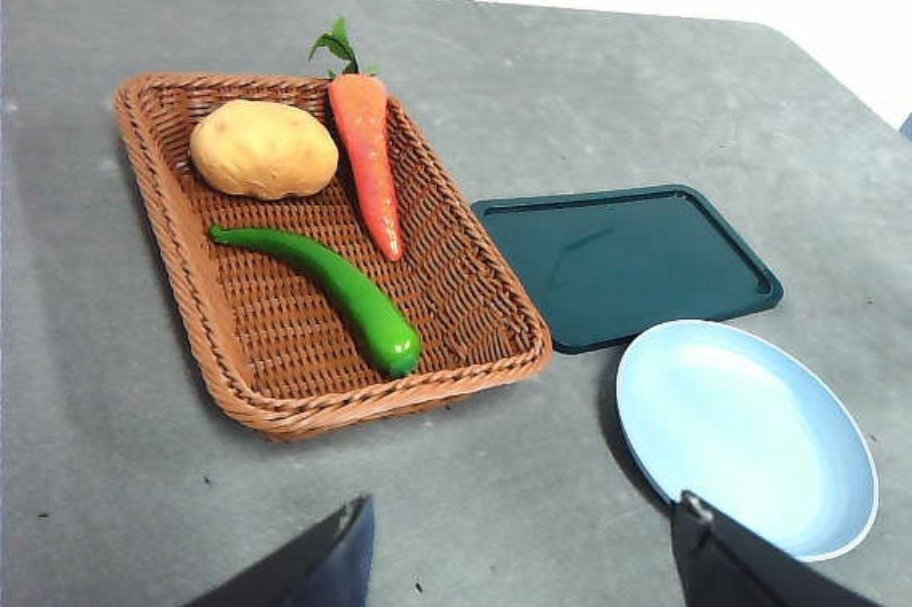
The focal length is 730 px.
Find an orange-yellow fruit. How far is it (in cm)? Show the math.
Location: (260, 146)
Edges: (190, 150), (337, 150)
Span in the image = 337 - 190 = 147 px
Actual span ≈ 9.2 cm
Distance from the camera = focal length * actual span / span in the image = 730 * 9.2 / 147 = 45.7 cm
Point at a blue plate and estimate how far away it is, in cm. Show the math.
Location: (747, 435)
Edges: (617, 378), (878, 491)
Span in the image = sqrt((878 - 617)^2 + (491 - 378)^2) = 284 px
Actual span ≈ 20.1 cm
Distance from the camera = focal length * actual span / span in the image = 730 * 20.1 / 284 = 51.7 cm
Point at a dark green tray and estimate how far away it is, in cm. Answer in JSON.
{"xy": [625, 260], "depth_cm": 61.7}
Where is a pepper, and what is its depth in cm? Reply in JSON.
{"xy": [331, 289], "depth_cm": 44.8}
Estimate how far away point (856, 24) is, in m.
1.22
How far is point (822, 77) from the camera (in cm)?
106.4
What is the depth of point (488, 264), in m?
0.47
